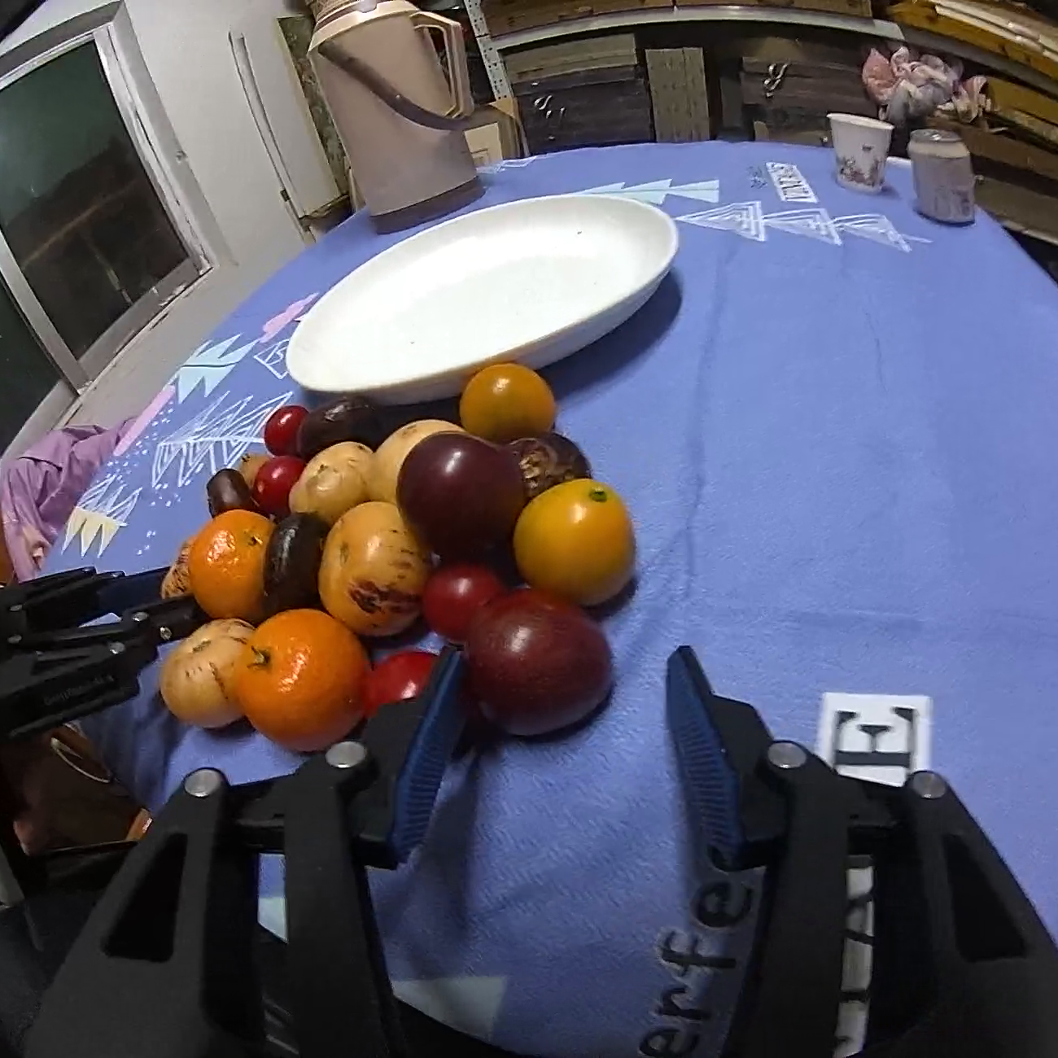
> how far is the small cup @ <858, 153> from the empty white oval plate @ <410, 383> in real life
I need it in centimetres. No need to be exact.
Around 51 centimetres.
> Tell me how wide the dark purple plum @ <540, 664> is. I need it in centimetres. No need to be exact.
Around 4 centimetres.
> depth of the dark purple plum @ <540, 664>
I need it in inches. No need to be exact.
Around 5 inches.
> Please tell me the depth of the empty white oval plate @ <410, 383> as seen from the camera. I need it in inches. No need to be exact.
Around 8 inches.
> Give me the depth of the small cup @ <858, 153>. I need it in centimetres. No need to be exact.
Around 33 centimetres.
